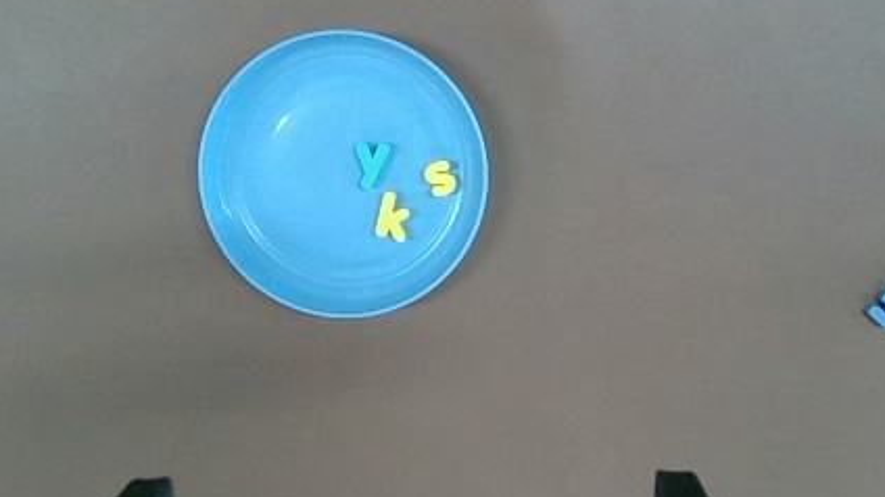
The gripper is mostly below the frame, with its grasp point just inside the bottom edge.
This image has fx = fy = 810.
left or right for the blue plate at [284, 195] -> Left, no doubt.
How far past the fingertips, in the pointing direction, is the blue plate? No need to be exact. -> Approximately 410 millimeters.
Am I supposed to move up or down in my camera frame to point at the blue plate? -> Nudge it up.
